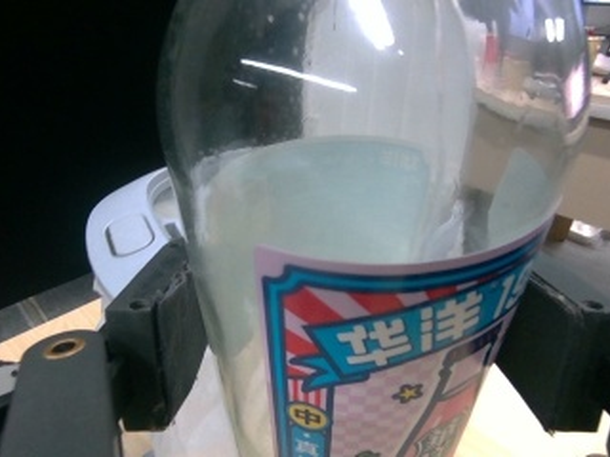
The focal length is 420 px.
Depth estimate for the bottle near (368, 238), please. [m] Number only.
0.06

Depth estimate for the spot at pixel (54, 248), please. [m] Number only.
1.25

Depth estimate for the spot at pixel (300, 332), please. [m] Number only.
0.06

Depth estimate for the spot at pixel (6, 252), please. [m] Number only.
1.18

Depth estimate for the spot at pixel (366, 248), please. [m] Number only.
0.06

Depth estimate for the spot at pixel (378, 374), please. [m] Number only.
0.07

